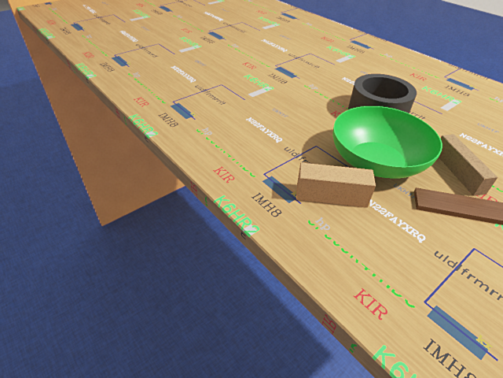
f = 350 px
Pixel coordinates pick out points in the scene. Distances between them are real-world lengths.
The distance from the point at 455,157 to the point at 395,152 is 0.079 meters.
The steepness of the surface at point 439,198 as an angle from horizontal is 0 deg.
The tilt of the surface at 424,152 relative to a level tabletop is 47 deg.
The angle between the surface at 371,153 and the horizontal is 0 deg.
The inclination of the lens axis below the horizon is 44 deg.
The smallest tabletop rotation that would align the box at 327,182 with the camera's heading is 84 deg.
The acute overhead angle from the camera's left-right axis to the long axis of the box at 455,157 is 80 deg.
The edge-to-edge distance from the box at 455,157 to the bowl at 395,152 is 0.024 meters.
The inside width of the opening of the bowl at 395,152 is 0.144 meters.
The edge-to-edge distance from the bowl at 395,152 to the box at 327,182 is 0.005 meters.
